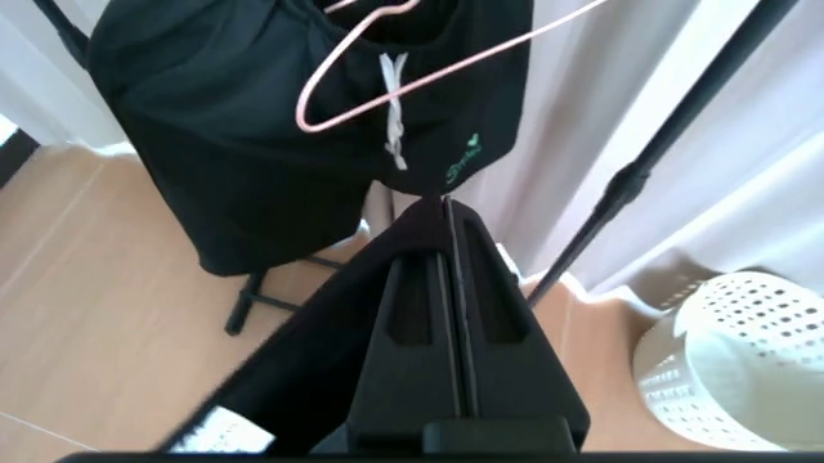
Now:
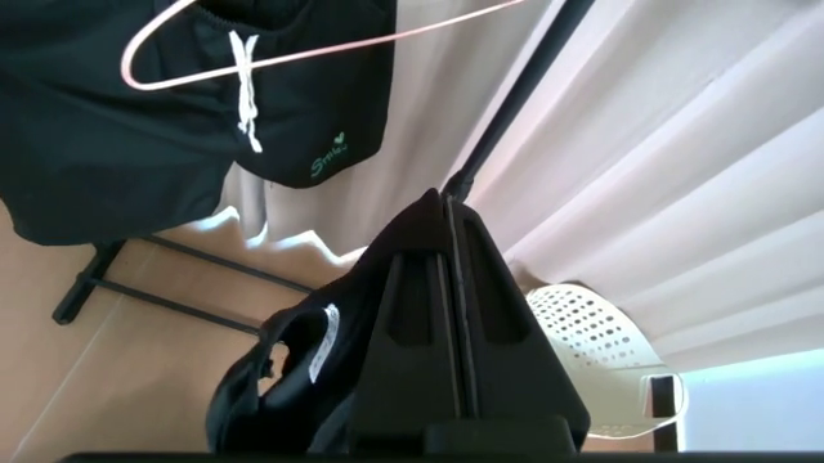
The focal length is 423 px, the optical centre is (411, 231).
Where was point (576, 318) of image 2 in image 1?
[758, 310]
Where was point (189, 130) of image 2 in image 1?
[340, 158]
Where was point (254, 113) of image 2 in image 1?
[400, 133]
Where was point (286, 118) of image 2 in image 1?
[425, 131]
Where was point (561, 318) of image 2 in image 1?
[737, 311]
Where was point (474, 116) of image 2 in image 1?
[628, 95]
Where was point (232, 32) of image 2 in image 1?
[383, 55]
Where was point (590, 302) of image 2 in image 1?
[779, 292]
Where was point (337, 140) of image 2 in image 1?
[471, 143]
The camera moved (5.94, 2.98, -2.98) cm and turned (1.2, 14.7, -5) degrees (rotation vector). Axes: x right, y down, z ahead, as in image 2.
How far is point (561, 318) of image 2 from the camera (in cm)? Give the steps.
Same point in image 1: (737, 311)
Lens distortion: small
Corrected for the turn = (737, 311) rotated by (-1.2, -14.7, 5) degrees = (584, 329)
Shift in x = 584 − 561 = 23 px
Pixels from centre = 584 − 411 = 173 px
Depth = (focal length × move right − pixels from centre × move ahead) ÷ shift = (423 × 5.94 − 173 × (-2.98)) ÷ 23 = (2512.62 − (-515.54)) ÷ 23 = 3028.16 ÷ 23 = 131.7 cm
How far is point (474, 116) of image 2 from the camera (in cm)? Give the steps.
Same point in image 1: (628, 95)
Lens distortion: small
Corrected for the turn = (628, 95) rotated by (-1.2, -14.7, 5) degrees = (513, 130)
Shift in x = 513 − 474 = 39 px
Pixels from centre = 513 − 411 = 102 px
Depth = (focal length × move right − pixels from centre × move ahead) ÷ shift = (423 × 5.94 − 102 × (-2.98)) ÷ 39 = (2512.62 − (-303.96)) ÷ 39 = 2816.58 ÷ 39 = 72.2 cm
